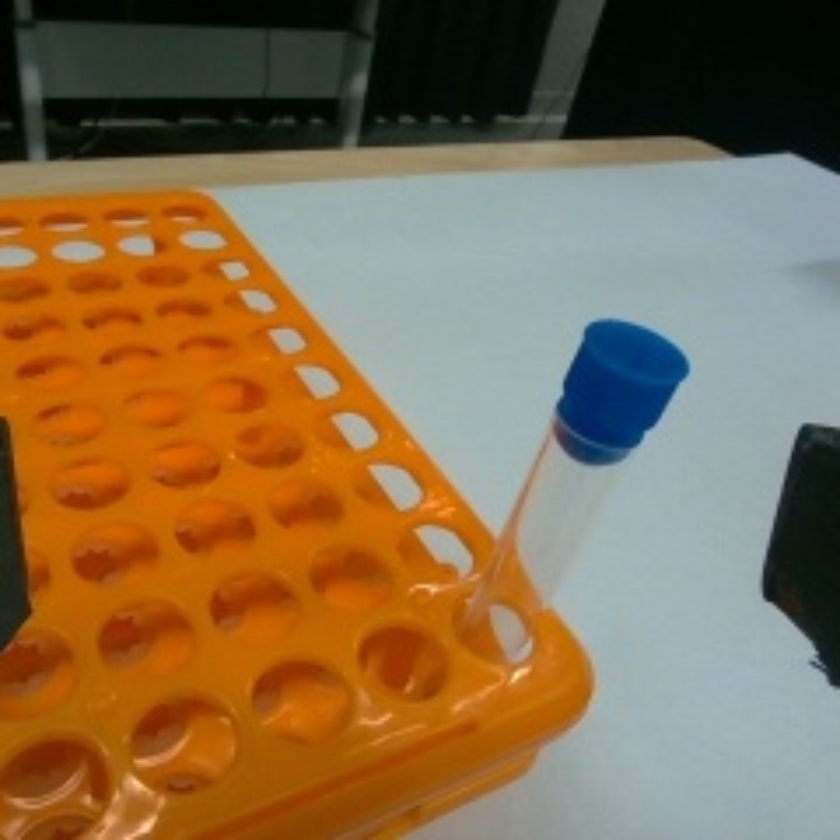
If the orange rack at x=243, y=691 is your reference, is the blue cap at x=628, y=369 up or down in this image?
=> Up.
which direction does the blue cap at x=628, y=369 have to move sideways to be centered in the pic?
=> Left.
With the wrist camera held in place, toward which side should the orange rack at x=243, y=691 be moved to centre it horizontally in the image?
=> Right.
